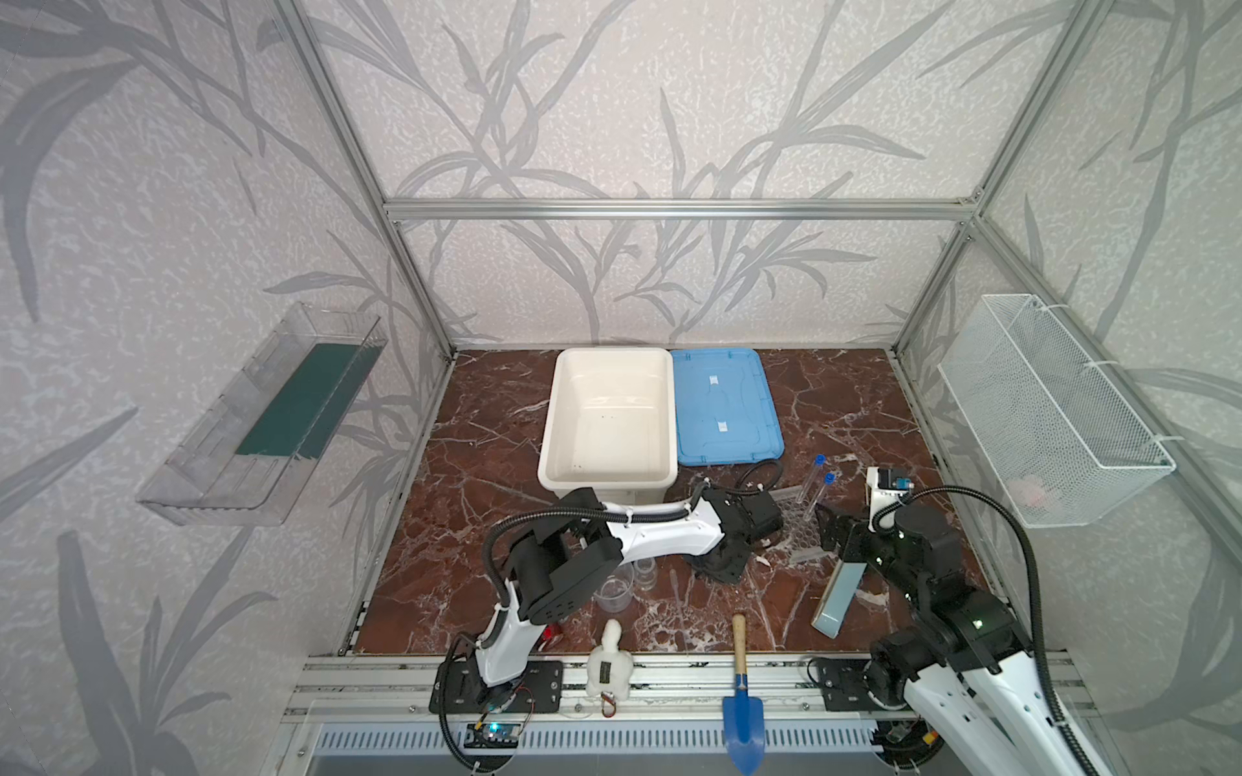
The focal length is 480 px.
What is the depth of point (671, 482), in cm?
80.1
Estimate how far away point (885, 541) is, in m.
0.65
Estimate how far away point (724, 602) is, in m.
0.84
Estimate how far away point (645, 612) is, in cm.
82.9
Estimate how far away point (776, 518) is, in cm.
71.8
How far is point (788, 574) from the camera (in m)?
0.87
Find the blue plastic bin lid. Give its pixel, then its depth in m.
(737, 422), 1.080 m
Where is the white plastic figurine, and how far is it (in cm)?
(609, 668), 73.7 cm
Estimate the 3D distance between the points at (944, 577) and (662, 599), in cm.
46.3
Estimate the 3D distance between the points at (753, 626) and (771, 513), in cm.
25.0
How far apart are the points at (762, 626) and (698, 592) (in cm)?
12.0
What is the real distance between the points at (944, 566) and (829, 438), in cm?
52.9
